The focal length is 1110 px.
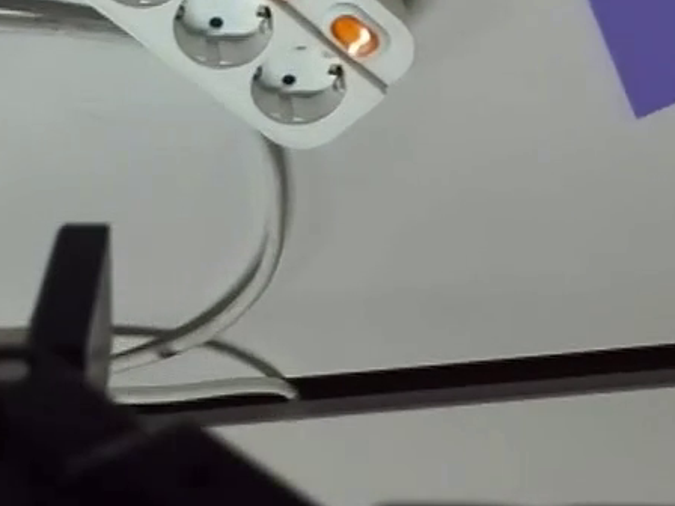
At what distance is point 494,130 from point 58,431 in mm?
439

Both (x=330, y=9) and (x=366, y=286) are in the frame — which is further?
(x=366, y=286)

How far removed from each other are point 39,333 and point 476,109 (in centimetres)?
41.0

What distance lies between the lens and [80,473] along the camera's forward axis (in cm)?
9.5

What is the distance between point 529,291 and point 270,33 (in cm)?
24.1

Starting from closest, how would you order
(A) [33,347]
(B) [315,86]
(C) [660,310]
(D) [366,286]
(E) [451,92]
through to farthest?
(A) [33,347] < (B) [315,86] < (E) [451,92] < (D) [366,286] < (C) [660,310]

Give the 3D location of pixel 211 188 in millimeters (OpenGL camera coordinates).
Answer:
(-61, 31, -530)

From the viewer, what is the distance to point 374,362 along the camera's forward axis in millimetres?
636

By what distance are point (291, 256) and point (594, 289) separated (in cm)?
16.5

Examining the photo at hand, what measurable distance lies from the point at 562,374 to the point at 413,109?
22.2 cm

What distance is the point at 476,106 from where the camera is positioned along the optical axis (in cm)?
51.5

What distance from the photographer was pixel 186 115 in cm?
49.5

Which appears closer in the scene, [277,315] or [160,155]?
[160,155]

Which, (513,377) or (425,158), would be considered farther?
(513,377)

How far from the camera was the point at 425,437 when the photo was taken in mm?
679

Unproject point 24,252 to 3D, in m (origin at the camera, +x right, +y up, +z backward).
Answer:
(-0.157, 0.000, -0.545)

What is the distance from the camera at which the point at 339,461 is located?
688mm

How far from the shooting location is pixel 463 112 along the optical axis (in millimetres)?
515

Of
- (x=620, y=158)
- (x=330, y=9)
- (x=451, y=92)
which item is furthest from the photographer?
(x=620, y=158)

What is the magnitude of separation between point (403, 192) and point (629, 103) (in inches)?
4.39

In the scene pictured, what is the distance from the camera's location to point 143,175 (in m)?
0.518

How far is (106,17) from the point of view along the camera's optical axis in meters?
0.454

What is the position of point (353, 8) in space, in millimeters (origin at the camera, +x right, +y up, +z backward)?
(6, 95, -425)
